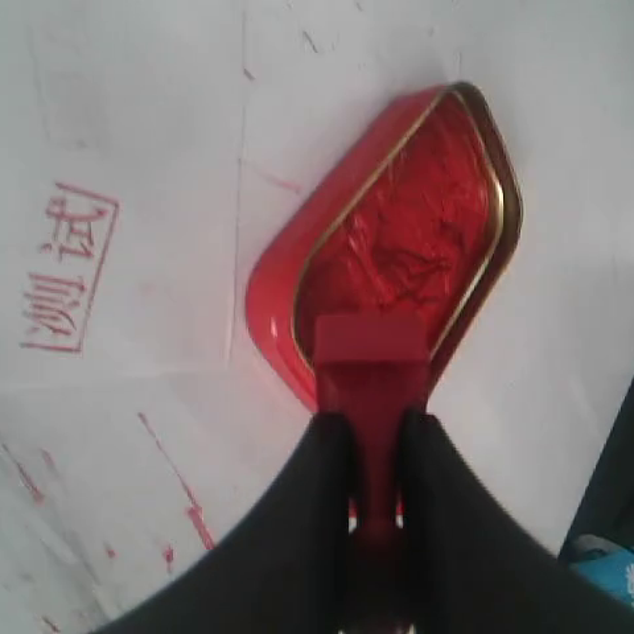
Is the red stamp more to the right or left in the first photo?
Left

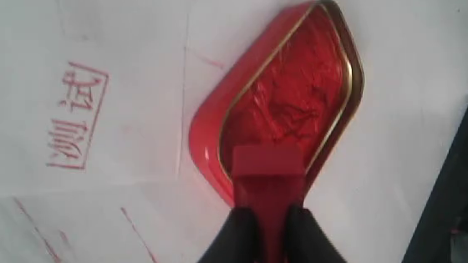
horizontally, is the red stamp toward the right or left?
Left

